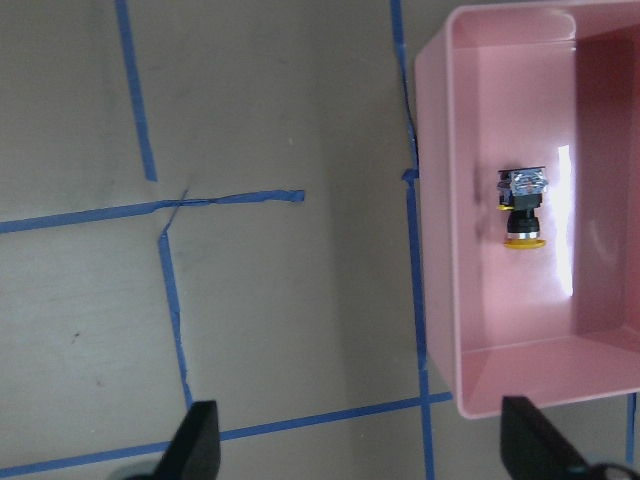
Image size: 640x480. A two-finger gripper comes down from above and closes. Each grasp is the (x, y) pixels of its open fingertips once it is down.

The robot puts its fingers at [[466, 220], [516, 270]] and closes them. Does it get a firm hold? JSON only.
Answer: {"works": false, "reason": "slips"}

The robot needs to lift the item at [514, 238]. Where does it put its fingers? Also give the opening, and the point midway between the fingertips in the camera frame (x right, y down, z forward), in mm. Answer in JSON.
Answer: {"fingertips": [[476, 215], [545, 211]], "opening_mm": 70, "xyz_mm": [184, -27, 450]}

